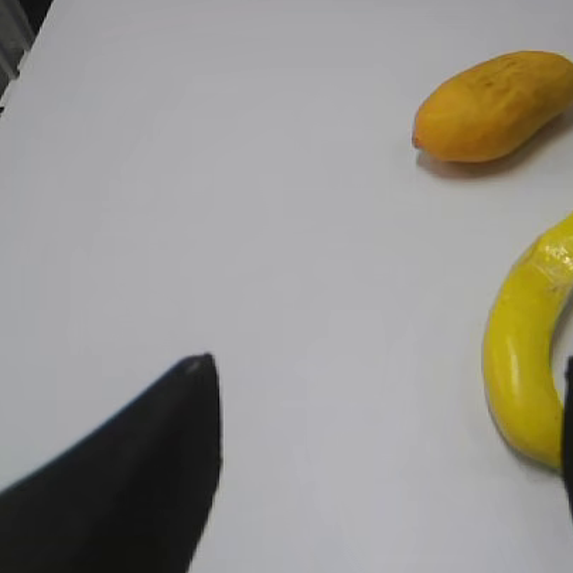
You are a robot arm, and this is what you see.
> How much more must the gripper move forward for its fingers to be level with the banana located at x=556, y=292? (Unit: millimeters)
210
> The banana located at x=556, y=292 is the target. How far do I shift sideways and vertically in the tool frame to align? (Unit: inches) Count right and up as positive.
[3.4, -3.2]
